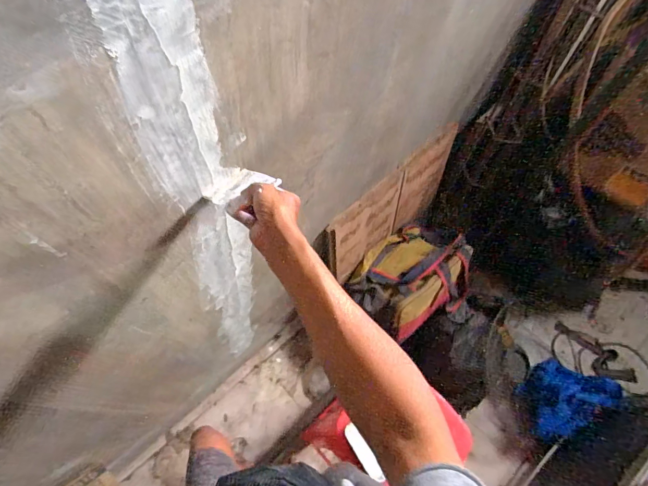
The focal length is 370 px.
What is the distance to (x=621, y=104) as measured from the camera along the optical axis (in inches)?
41.49

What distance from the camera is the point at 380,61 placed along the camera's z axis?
25.22 inches

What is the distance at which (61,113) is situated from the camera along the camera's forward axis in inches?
11.89

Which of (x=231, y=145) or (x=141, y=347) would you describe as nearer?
(x=231, y=145)

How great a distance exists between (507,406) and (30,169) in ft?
4.512

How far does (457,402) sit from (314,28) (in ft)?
3.814

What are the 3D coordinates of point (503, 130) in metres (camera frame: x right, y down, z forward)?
(0.547, -0.350, 1.216)

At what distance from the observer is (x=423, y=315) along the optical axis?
1.158 m

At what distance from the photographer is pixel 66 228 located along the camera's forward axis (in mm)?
384

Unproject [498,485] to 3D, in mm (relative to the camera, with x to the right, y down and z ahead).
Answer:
(512, 726, 1169)

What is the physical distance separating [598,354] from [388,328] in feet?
2.490

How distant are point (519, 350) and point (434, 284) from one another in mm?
418

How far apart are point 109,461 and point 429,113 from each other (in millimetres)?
1260

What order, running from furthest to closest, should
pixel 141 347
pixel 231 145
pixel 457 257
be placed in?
pixel 457 257 > pixel 141 347 > pixel 231 145

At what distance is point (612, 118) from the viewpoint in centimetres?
103.5

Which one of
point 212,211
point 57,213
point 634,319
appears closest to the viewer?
point 57,213

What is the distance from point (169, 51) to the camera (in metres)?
0.344

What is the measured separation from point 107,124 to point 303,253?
0.236 metres

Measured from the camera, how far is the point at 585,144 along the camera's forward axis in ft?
3.533

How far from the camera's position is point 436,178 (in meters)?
1.298

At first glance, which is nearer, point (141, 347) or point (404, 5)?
point (404, 5)

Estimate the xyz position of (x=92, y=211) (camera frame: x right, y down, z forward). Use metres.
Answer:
(-0.267, -0.036, 0.394)

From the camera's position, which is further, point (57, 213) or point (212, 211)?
point (212, 211)
